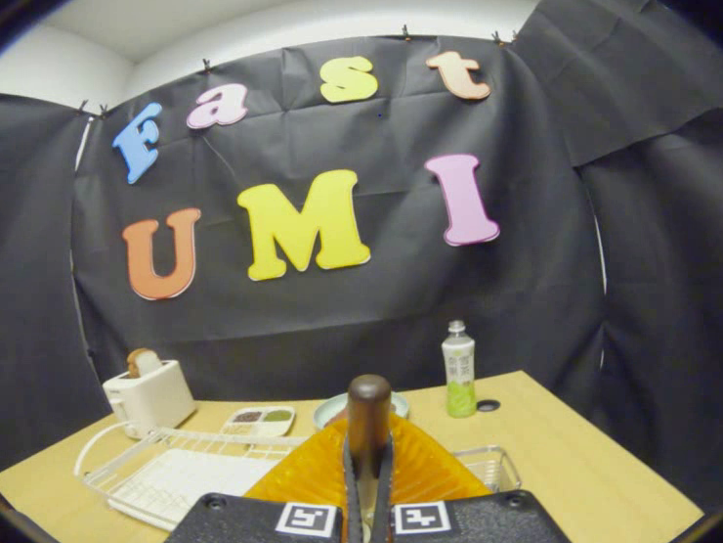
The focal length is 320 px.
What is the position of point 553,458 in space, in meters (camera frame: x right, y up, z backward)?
(0.270, -0.294, -0.299)

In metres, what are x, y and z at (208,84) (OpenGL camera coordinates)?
(-0.572, 0.817, -0.864)

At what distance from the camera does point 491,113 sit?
0.818 meters

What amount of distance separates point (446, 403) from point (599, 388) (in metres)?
0.672

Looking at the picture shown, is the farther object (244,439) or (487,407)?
(487,407)

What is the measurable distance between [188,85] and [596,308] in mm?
1682

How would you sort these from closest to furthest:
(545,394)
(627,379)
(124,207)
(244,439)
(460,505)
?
(460,505)
(244,439)
(545,394)
(627,379)
(124,207)

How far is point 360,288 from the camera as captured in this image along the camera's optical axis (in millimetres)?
850

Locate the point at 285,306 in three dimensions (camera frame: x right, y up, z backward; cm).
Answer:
(-21.0, -11.0, -85.0)

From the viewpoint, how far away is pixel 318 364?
32.87 inches

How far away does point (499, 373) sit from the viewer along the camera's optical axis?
0.814 metres

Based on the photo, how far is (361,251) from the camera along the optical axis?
85.6 centimetres

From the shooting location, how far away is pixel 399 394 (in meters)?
0.672

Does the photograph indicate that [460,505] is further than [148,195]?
No

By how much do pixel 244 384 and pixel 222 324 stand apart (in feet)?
0.715

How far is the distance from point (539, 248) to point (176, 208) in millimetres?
1116

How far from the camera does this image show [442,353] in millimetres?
828

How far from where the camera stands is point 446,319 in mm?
835

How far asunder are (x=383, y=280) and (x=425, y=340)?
8.79 inches

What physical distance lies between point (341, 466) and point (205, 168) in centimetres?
102.0

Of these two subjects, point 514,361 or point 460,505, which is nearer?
point 460,505

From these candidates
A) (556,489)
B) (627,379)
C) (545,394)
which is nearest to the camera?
(556,489)

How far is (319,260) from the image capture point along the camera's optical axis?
0.859m
